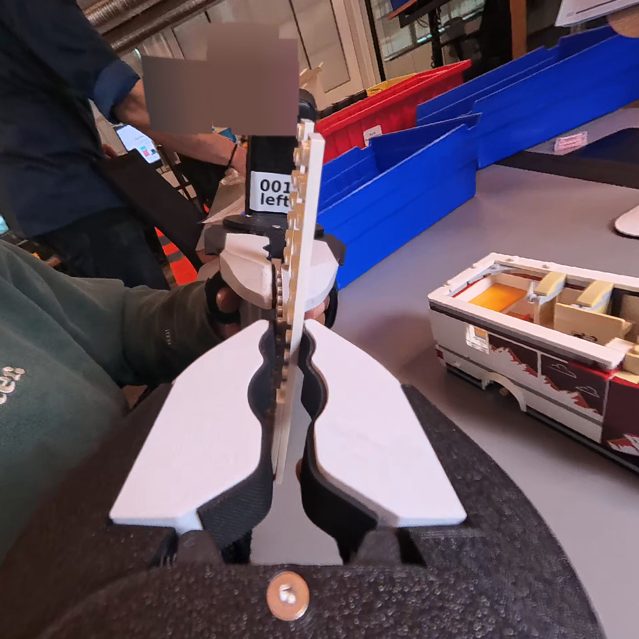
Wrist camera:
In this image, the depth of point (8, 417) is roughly 20.0 centimeters.
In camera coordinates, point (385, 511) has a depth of 6.3 centimeters.
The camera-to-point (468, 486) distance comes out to 6.9 centimeters.
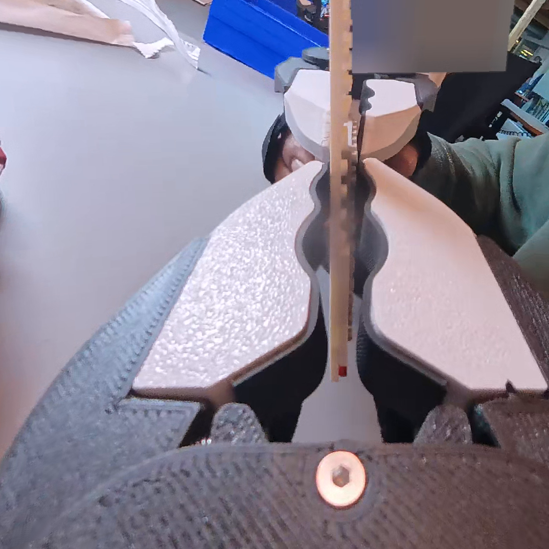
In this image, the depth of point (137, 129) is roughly 36.9 centimeters.
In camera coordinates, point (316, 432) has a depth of 23.6 centimeters.
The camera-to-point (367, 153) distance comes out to 15.0 centimeters.
